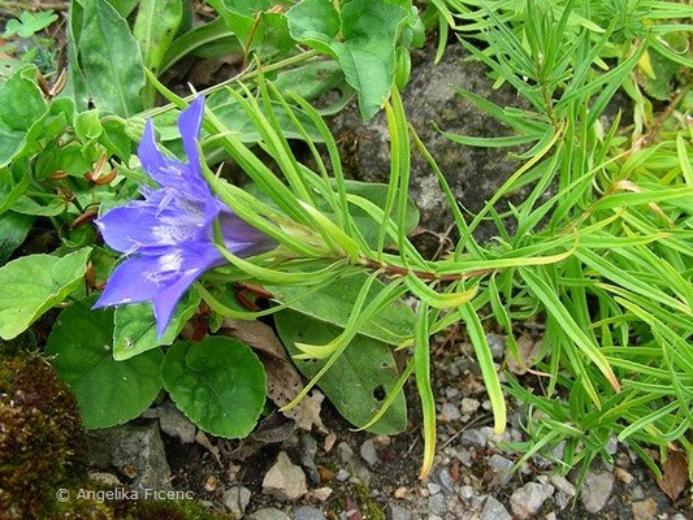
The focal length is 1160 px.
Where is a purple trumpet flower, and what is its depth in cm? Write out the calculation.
Pixel: (172, 229)
Opposite edges: (159, 336), (203, 96)
Apparent span = √((203 − 159)² + (336 − 96)²) = 244 px
True span ≈ 4.4 cm
Distance from the camera = focal length × true span / apparent span = 1160 × 4.4 / 244 = 20.9 cm
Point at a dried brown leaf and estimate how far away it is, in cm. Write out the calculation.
Pixel: (277, 371)
Opposite edges: (239, 320), (324, 432)
Apparent span = √((324 − 239)² + (432 − 320)²) = 141 px
True span ≈ 3.4 cm
Distance from the camera = focal length × true span / apparent span = 1160 × 3.4 / 141 = 28.0 cm
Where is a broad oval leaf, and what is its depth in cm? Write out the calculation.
Pixel: (343, 306)
Opposite edges: (264, 286), (412, 325)
Apparent span = √((412 − 264)² + (325 − 286)²) = 153 px
True span ≈ 3.7 cm
Distance from the camera = focal length × true span / apparent span = 1160 × 3.7 / 153 = 28.1 cm
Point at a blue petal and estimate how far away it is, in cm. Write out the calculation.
Pixel: (156, 222)
Opposite edges: (100, 230), (216, 213)
Apparent span = √((216 − 100)² + (230 − 213)²) = 117 px
True span ≈ 2.2 cm
Distance from the camera = focal length × true span / apparent span = 1160 × 2.2 / 117 = 21.8 cm
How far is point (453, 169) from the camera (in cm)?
31.0
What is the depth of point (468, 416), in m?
0.292
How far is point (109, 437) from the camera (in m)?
0.265
